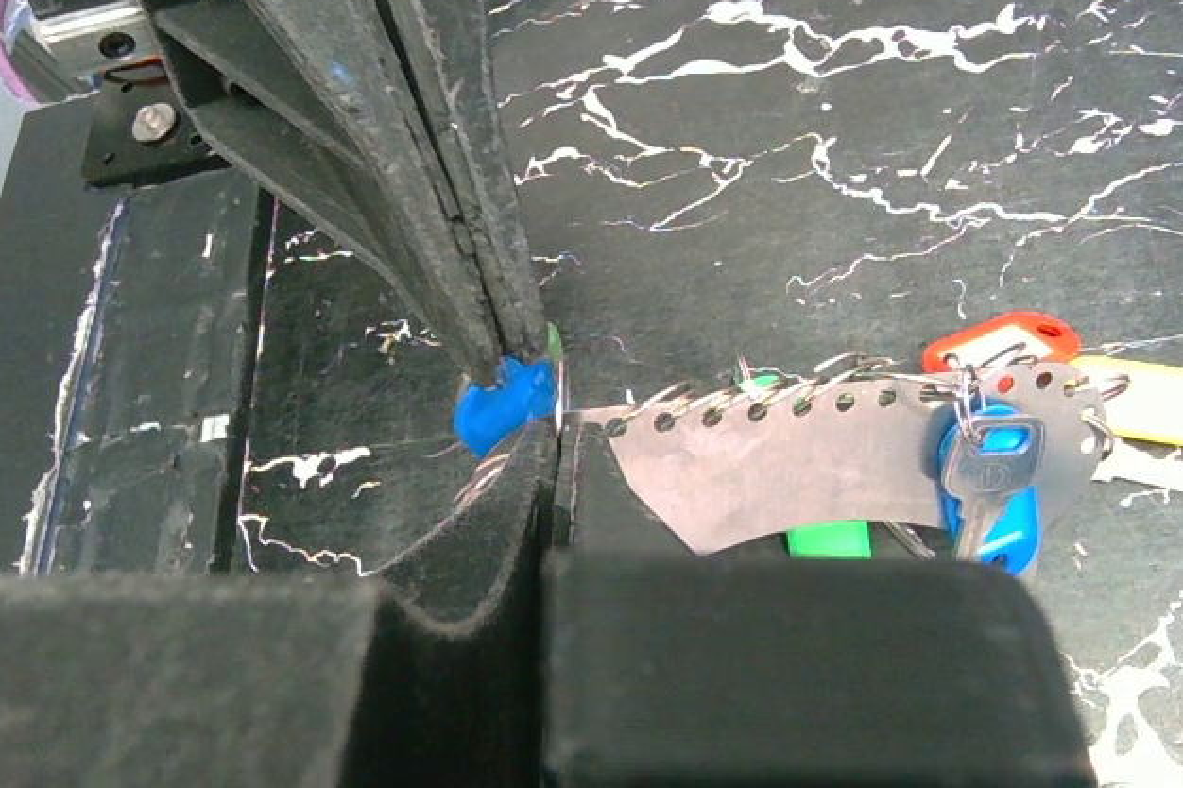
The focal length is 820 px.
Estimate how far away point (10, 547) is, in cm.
27.4
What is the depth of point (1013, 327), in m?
0.229
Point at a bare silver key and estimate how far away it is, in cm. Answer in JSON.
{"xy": [991, 465], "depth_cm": 17.7}
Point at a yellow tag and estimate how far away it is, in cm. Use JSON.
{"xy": [1180, 409], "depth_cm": 21.5}
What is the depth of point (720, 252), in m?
0.266
